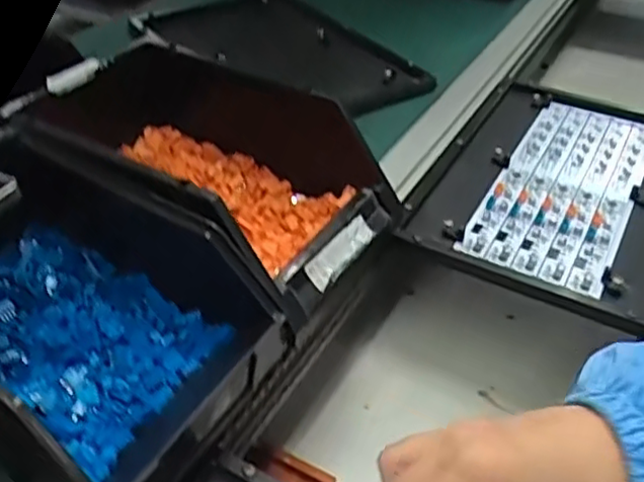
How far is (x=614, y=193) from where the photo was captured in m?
0.600

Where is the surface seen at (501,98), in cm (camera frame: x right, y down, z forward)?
(19.4, -15.4, 71.8)

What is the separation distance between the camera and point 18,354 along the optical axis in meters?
0.412

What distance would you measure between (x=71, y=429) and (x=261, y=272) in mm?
137

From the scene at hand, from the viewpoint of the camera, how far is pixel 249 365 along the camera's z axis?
1.264 ft

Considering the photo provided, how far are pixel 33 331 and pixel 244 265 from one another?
149mm

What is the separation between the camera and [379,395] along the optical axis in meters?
0.547

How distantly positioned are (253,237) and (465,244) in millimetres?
175

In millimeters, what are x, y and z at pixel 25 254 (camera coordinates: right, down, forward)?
(-203, 9, 454)

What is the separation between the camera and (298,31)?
807 millimetres

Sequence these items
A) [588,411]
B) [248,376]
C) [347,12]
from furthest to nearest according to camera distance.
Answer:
[347,12], [248,376], [588,411]

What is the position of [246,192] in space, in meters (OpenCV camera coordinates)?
(-0.061, -0.039, 0.535)

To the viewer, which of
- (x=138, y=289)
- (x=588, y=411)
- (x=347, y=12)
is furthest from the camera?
(x=347, y=12)

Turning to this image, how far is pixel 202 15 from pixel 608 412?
2.414 ft

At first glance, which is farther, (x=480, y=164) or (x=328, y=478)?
(x=480, y=164)

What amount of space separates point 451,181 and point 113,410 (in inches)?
14.31

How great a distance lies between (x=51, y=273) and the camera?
441mm

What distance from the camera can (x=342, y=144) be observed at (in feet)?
1.638

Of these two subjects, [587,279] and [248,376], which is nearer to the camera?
[248,376]

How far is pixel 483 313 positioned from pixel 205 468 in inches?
13.27

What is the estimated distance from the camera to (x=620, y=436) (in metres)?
0.297

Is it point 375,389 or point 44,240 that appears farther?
point 375,389

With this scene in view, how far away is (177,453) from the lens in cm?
36.0
